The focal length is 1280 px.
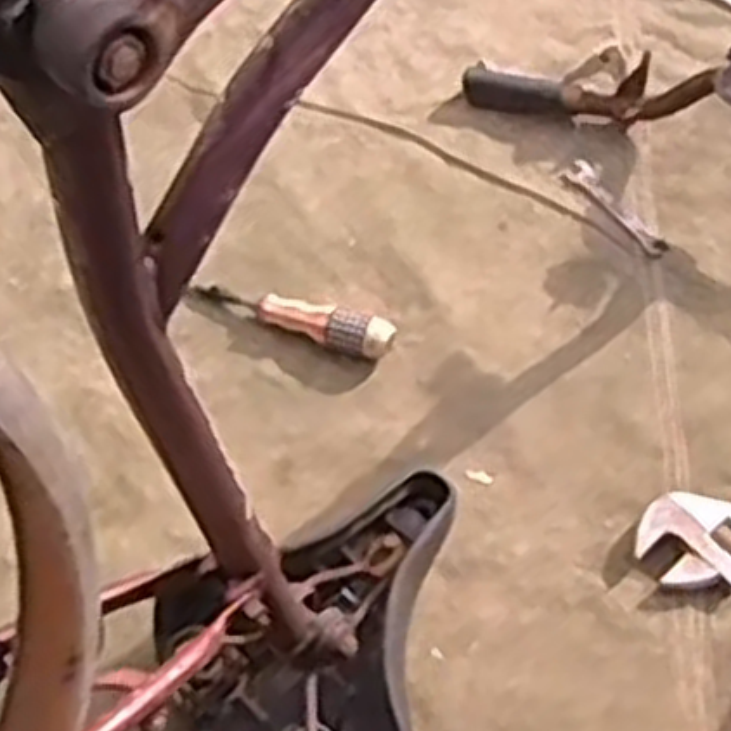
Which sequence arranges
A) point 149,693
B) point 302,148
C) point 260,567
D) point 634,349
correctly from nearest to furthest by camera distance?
point 149,693
point 260,567
point 634,349
point 302,148

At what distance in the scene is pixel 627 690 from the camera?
863 mm

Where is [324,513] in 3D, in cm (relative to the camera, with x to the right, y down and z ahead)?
(-2.9, 10.6, 92.7)

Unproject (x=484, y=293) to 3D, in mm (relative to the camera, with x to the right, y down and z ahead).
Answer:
(97, -59, 1036)

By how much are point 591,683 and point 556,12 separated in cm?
64.7

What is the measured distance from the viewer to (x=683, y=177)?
107.3 centimetres

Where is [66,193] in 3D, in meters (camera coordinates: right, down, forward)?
(-0.104, -0.060, 0.447)

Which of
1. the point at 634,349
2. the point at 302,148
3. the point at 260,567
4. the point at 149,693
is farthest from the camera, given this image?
the point at 302,148

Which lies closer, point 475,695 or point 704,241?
point 475,695

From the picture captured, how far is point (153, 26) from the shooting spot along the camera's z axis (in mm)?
341

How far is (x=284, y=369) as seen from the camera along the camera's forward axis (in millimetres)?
1016

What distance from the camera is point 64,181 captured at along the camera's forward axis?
0.443 meters

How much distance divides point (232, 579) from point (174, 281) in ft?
0.771

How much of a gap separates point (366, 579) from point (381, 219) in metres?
0.347

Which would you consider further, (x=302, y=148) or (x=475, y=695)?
(x=302, y=148)

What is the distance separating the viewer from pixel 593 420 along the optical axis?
3.157 ft

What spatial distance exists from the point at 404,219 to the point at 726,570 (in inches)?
15.69

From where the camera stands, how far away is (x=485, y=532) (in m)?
0.936

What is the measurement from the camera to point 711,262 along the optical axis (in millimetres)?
1041

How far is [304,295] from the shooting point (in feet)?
3.424

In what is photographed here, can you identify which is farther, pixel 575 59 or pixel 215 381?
pixel 575 59

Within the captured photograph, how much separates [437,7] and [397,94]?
0.386ft

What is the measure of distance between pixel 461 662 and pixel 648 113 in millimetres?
497
